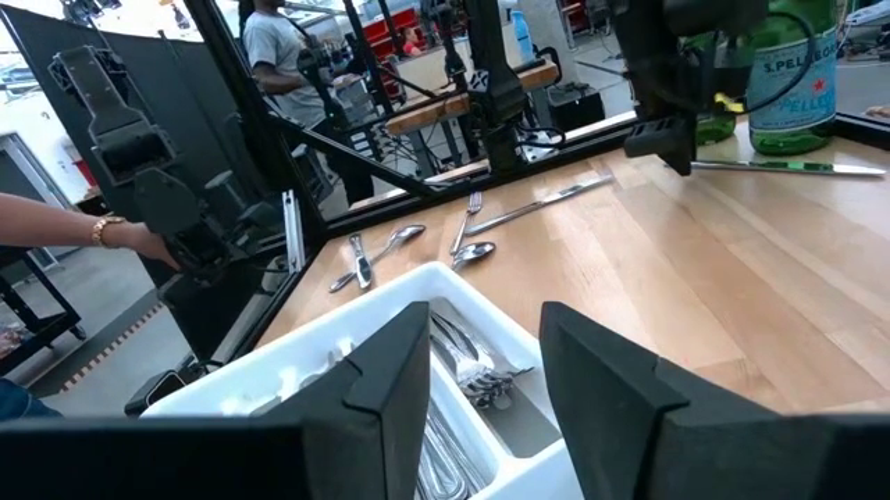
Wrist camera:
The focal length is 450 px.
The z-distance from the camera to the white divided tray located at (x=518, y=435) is 29.5 centimeters.
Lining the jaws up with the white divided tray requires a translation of 3.7 centimeters right and 16.2 centimeters down.
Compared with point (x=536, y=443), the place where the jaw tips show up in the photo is higher.
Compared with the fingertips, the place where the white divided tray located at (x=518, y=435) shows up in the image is lower.
